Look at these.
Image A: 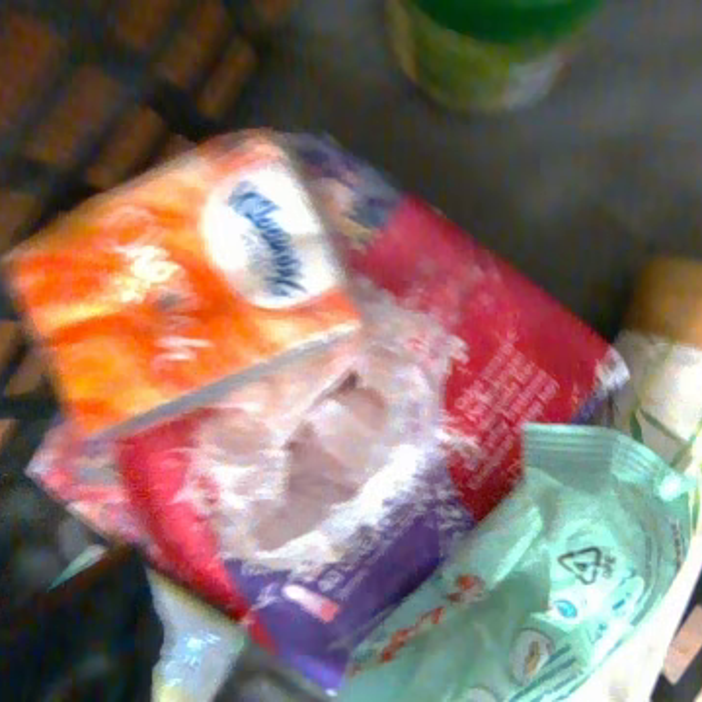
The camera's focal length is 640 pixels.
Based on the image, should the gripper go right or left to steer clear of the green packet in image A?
left
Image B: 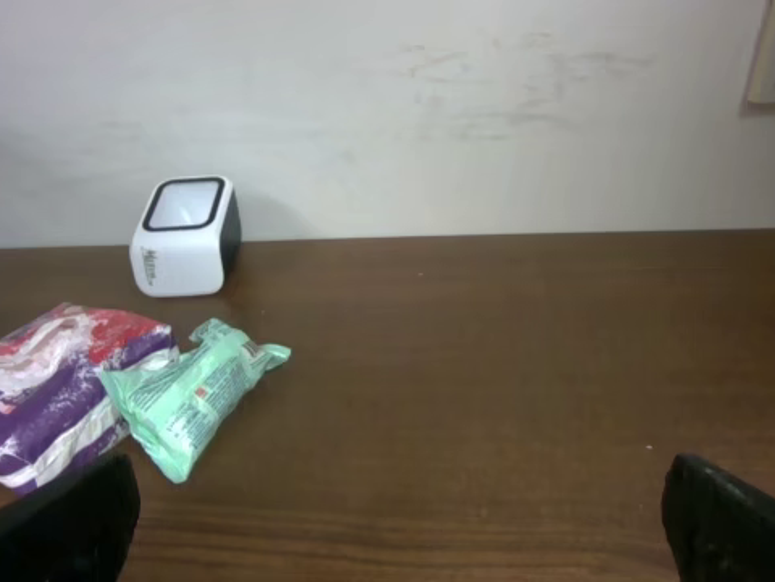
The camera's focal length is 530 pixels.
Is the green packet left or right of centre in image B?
left
